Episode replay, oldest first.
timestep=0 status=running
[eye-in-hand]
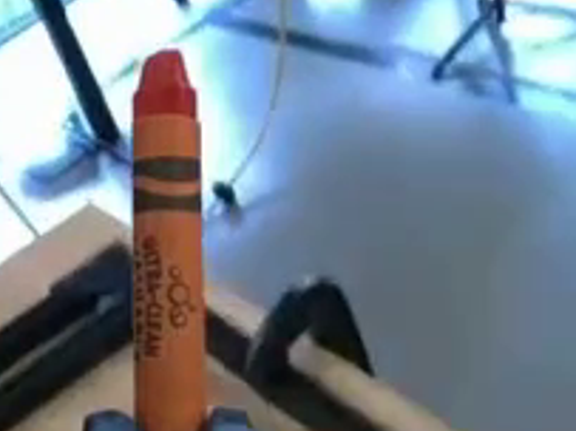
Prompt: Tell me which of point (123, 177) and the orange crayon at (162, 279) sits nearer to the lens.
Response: the orange crayon at (162, 279)

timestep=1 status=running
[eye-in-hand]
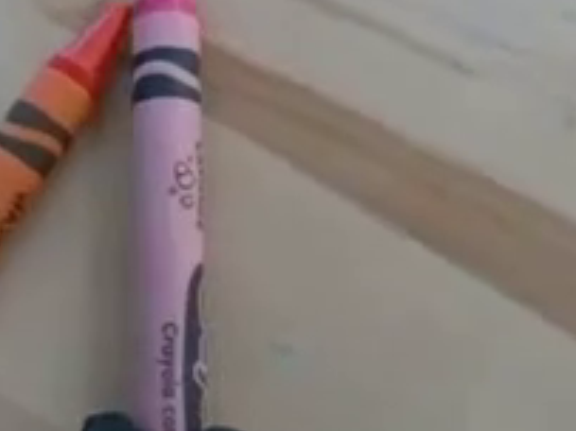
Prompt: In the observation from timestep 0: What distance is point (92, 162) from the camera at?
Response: about 2.67m

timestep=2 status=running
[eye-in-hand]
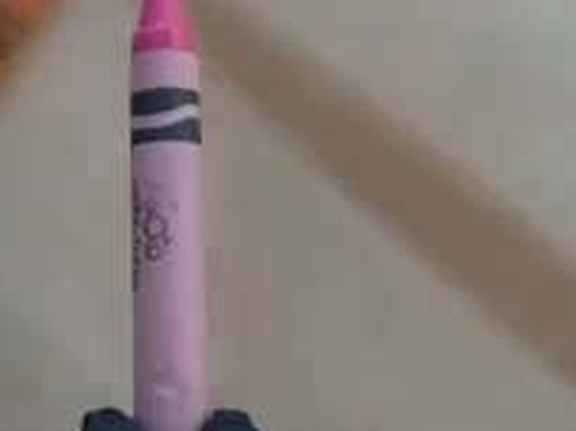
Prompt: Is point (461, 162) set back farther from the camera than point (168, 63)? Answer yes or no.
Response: yes

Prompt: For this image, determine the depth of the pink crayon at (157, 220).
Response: about 0.10m

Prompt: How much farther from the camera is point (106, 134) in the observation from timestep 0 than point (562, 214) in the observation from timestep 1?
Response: 2.59m

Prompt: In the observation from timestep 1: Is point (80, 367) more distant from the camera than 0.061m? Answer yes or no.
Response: yes

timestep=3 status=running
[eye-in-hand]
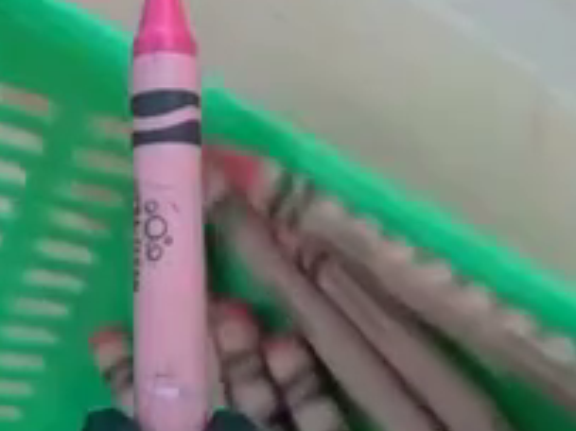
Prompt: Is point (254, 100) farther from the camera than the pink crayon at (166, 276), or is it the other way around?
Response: point (254, 100)

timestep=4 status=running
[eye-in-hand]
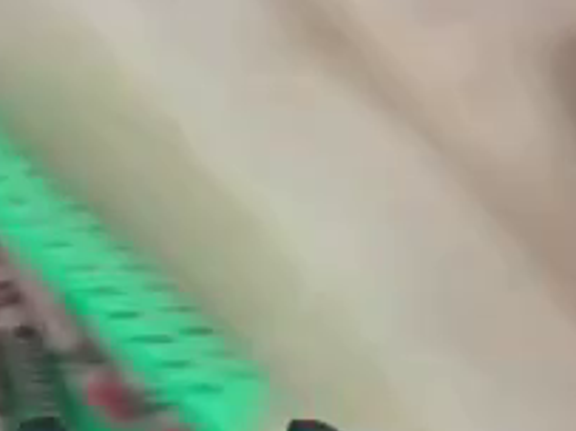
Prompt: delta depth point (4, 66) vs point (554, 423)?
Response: about 0.04m

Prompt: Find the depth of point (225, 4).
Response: about 0.21m

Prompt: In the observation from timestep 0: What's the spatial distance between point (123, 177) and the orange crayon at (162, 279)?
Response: about 2.48m

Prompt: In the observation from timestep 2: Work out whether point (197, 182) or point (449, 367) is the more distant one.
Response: point (449, 367)

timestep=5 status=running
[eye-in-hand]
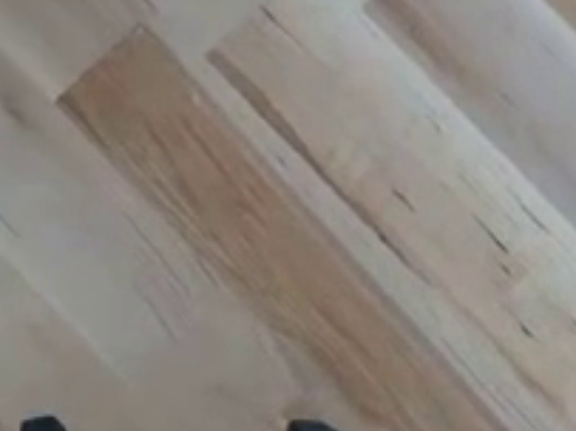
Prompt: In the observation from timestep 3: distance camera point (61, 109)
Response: about 0.17m

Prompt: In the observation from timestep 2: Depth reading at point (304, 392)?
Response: about 0.13m

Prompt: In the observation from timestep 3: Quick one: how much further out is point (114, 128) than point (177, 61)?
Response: about 0.07m

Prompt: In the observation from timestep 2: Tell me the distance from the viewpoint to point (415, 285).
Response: about 0.13m

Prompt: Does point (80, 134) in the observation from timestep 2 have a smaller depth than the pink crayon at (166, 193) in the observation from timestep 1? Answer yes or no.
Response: no

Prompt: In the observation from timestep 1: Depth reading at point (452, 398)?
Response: about 0.11m

